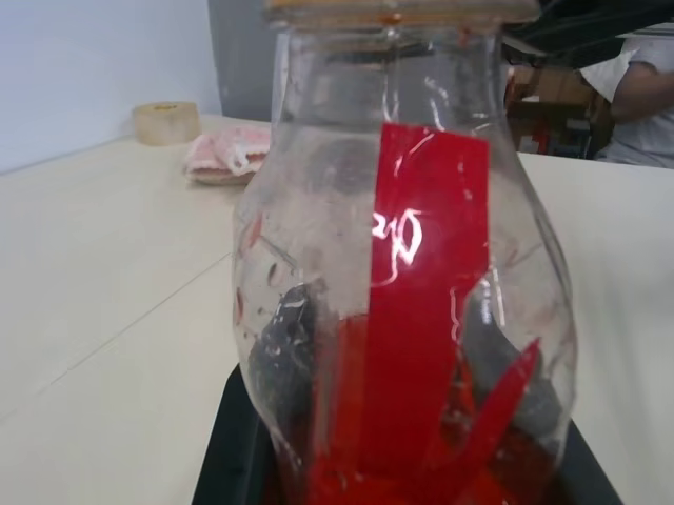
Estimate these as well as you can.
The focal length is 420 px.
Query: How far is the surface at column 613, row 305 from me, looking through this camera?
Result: 29.6 cm
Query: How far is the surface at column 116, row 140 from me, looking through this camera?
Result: 65.4 cm
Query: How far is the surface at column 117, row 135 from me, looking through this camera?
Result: 65.5 cm
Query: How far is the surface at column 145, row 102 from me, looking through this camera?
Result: 68.9 cm
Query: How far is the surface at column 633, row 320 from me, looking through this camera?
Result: 28.2 cm
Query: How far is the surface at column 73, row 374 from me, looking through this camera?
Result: 24.4 cm
